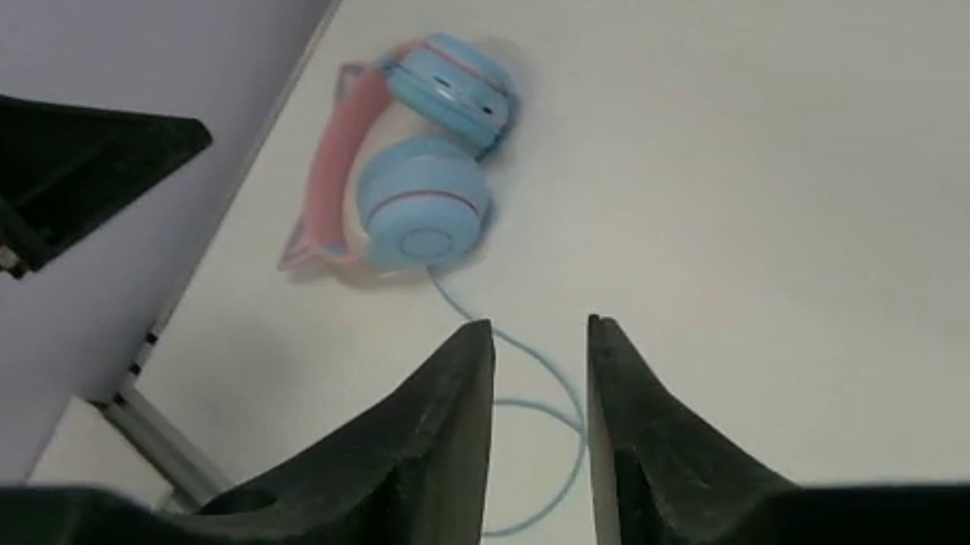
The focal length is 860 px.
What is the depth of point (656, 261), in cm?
48.2
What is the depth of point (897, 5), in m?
0.461
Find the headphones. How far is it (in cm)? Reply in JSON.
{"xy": [423, 199], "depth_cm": 50.7}
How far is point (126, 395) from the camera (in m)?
0.709
